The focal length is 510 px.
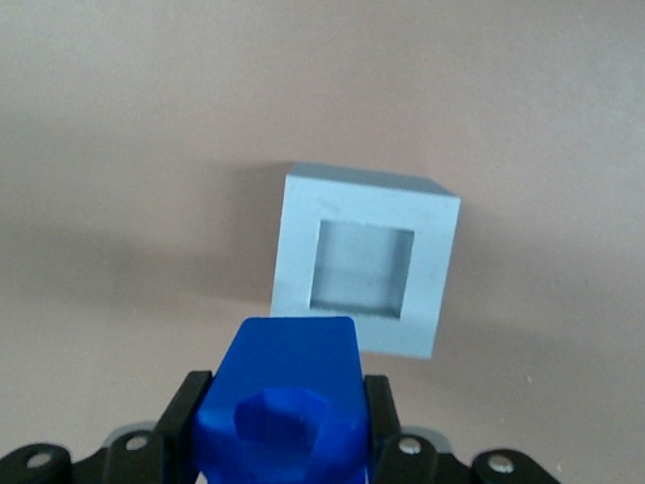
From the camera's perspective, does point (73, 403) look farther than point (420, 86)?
Yes

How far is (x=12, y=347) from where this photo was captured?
1.180ft

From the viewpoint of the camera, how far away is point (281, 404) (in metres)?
0.145

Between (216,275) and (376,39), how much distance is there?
7.36 inches

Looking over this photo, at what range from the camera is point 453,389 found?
37.0 cm

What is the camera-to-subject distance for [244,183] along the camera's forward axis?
0.331m

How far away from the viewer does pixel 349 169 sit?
32.4cm

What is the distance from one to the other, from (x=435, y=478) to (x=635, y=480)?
38.9cm

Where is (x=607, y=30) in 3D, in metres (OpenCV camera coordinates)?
(0.180, -0.134, 0.308)

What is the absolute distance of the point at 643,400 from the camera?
374 mm

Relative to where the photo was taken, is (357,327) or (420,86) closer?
(357,327)

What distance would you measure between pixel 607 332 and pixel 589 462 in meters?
0.106

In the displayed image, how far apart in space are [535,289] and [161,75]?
11.35 inches

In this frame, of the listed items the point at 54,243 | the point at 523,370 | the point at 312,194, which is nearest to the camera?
the point at 312,194

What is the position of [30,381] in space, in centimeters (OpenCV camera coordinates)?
(-20.9, 10.0, 36.6)

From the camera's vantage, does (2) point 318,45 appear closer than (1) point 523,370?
Yes

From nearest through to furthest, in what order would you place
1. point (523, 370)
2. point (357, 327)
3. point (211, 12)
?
1. point (357, 327)
2. point (211, 12)
3. point (523, 370)

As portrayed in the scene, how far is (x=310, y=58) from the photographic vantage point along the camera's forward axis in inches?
12.25

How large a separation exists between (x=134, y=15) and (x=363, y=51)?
14.4 centimetres

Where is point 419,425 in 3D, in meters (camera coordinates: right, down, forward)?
(0.071, 0.135, 0.377)

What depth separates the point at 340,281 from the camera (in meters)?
0.272

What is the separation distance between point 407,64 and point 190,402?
9.97 inches

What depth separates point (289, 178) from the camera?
24.9 centimetres
